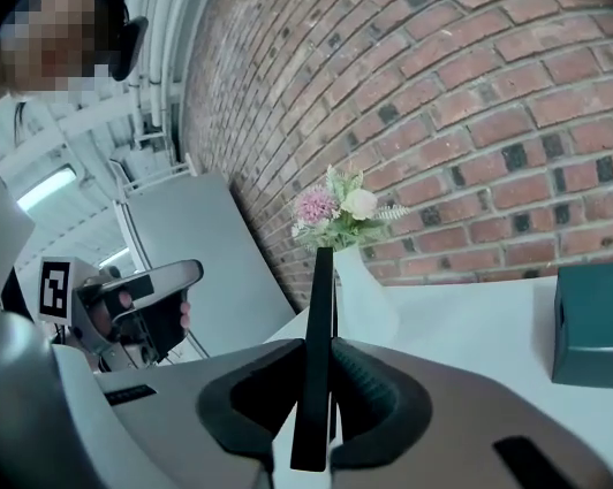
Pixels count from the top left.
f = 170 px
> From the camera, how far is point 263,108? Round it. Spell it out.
Twenty-two inches
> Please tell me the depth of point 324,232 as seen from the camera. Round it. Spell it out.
Nine inches
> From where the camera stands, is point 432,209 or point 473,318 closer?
Point 473,318
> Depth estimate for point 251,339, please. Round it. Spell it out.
Thirty-two inches
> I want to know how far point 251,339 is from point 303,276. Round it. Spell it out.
Seventeen inches
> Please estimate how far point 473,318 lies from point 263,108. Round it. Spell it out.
Thirty-three inches
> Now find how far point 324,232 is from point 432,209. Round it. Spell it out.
Ten inches
